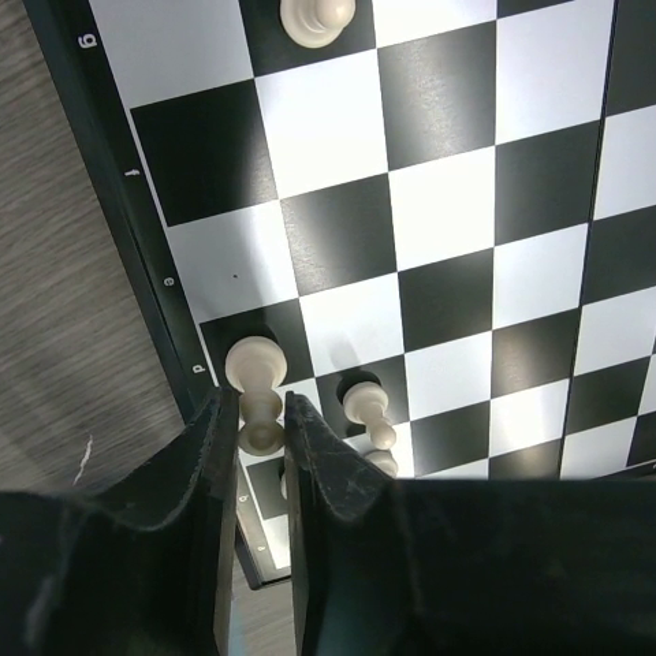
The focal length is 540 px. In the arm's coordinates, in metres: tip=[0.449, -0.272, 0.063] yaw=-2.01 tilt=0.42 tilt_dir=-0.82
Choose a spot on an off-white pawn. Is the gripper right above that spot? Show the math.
Off-white pawn: pixel (254, 368)
Where the gripper would land: (261, 396)
Offset right in the image: about -0.001 m
Offset up in the image: about 0.002 m
Image right, in the arm's axes = (cos(yaw), sin(yaw)) = (cos(-2.01), sin(-2.01)) = (-0.425, -0.905)
Image up, in the arm's axes = (-sin(yaw), cos(yaw)) = (0.905, -0.425)
Move = offset right * image right + offset up * image up = -0.001 * (-0.425, -0.905) + 0.002 * (0.905, -0.425) = (0.002, 0.000) m
New position = tip + move = (0.449, -0.272) + (0.002, 0.000) = (0.451, -0.272) m
Distance to move = sqrt(0.002^2 + 0.000^2) = 0.002 m
Lined up (within 0.02 m)? 0.002 < 0.02, so yes
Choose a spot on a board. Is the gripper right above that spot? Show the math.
Board: pixel (450, 201)
Where the gripper would land: (261, 396)
Offset right in the image: about 0.059 m
Offset up in the image: about 0.046 m
Image right, in the arm's axes = (cos(yaw), sin(yaw)) = (cos(-2.01), sin(-2.01)) = (-0.425, -0.905)
Image up, in the arm's axes = (-sin(yaw), cos(yaw)) = (0.905, -0.425)
Move = offset right * image right + offset up * image up = 0.059 * (-0.425, -0.905) + 0.046 * (0.905, -0.425) = (0.017, -0.073) m
New position = tip + move = (0.449, -0.272) + (0.017, -0.073) = (0.466, -0.345) m
Distance to move = sqrt(0.017^2 + (-0.073)^2) = 0.075 m
Lined up (within 0.02 m)? 0.075 >= 0.02, so no
